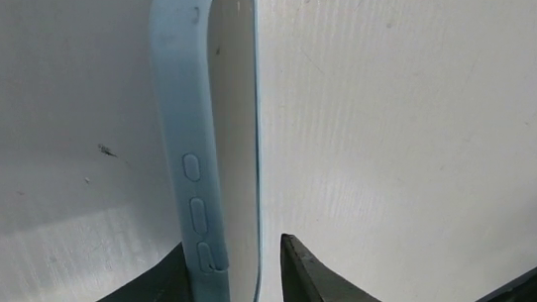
The camera sees the light blue case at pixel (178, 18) at a depth of 2.8 inches.
The distance between the lens and the phone is 2.8 inches.
The lateral shift required before the jaws line up with the light blue case is 0.4 inches to the left.
